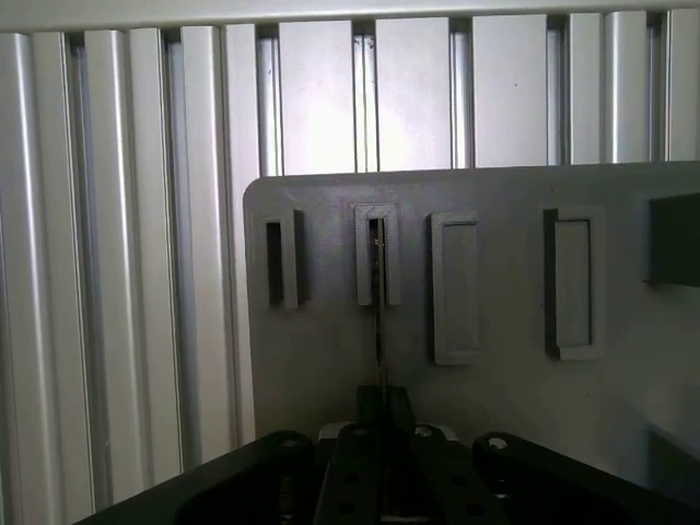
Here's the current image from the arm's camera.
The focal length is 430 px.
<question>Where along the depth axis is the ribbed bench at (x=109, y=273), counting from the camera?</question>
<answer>Depth: 18.1 centimeters.</answer>
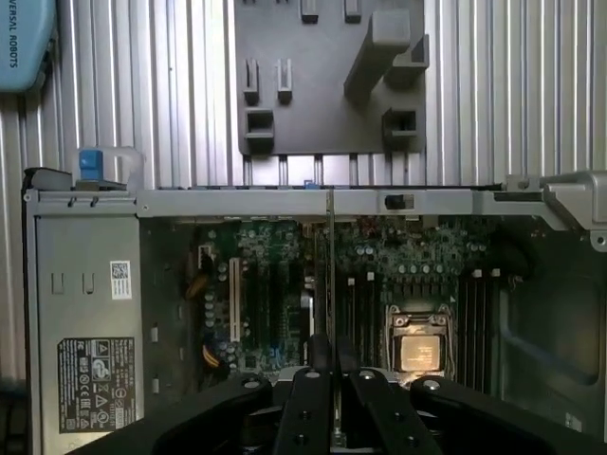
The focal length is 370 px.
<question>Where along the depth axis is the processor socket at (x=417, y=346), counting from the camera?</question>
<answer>Depth: 40.1 centimeters.</answer>
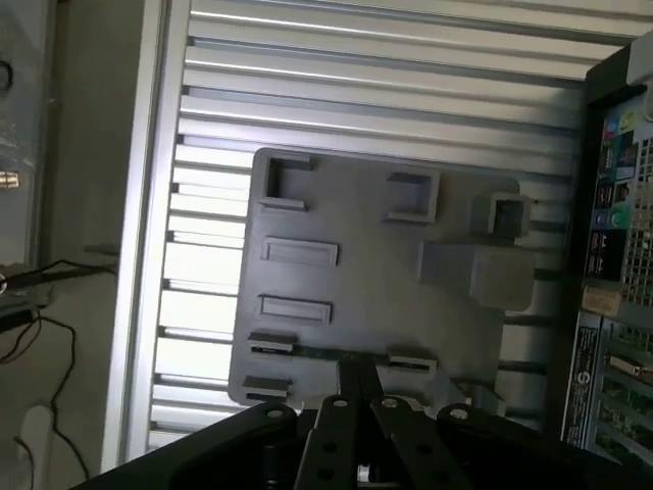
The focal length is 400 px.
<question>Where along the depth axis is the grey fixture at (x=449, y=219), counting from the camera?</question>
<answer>Depth: 32.1 centimeters.</answer>
